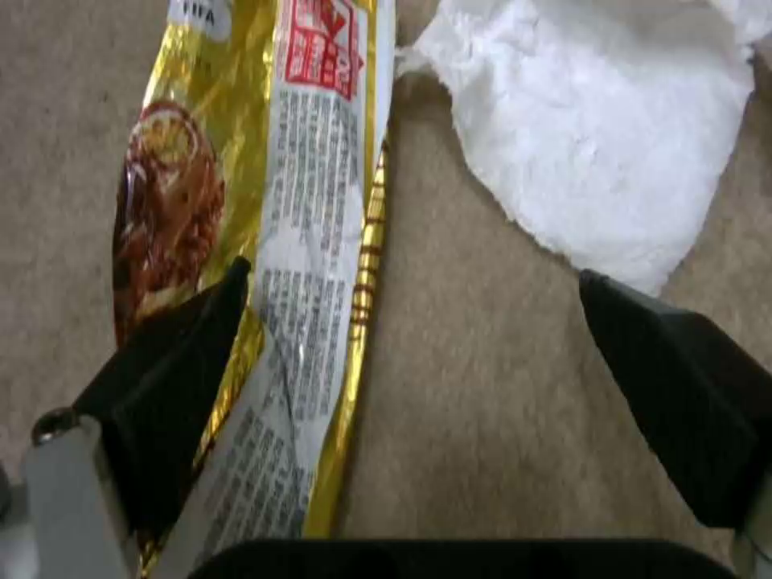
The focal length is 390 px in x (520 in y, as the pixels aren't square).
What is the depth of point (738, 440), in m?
0.068
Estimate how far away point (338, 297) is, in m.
0.125
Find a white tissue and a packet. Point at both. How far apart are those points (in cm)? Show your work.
White tissue: pixel (599, 107), depth ≈ 14.1 cm
Packet: pixel (250, 162), depth ≈ 12.9 cm
Offset across the image ≈ 12.4 cm
Depth offset = 14.1 − 12.9 = 1.2 cm
Distance = √(offset across the image² + depth offset²) = √(12.4² + 1.2²) = 12.5 cm
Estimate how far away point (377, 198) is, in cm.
13.3
